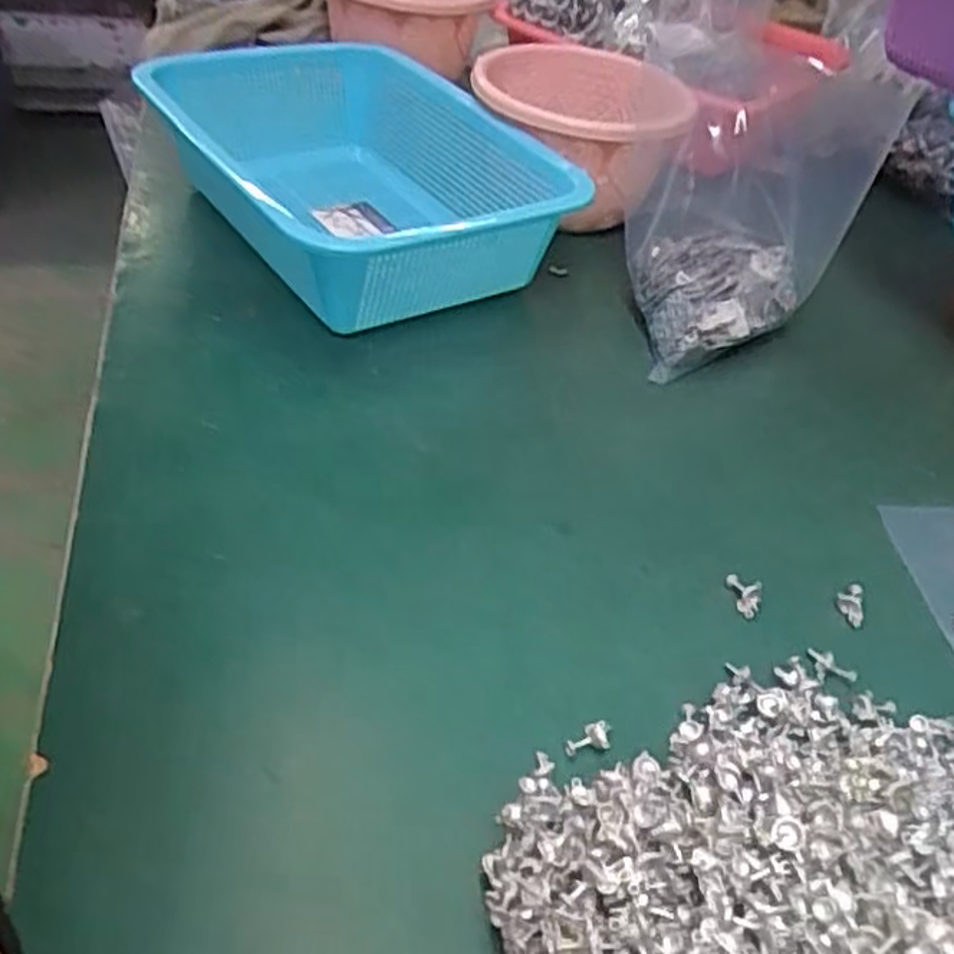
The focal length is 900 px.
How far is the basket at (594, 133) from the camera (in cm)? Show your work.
Edge pixels: (473, 95), (695, 96)
True span ≈ 14.7 cm
Apparent span = √((695 − 473)² + (96 − 95)²) = 222 px
Depth = focal length × true span / apparent span = 900 × 14.7 / 222 = 59.6 cm
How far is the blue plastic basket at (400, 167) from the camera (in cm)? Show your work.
Edge pixels: (155, 58), (507, 293)
True span ≈ 25.7 cm
Apparent span = √((507 − 155)² + (293 − 58)²) = 423 px
Depth = focal length × true span / apparent span = 900 × 25.7 / 423 = 54.7 cm
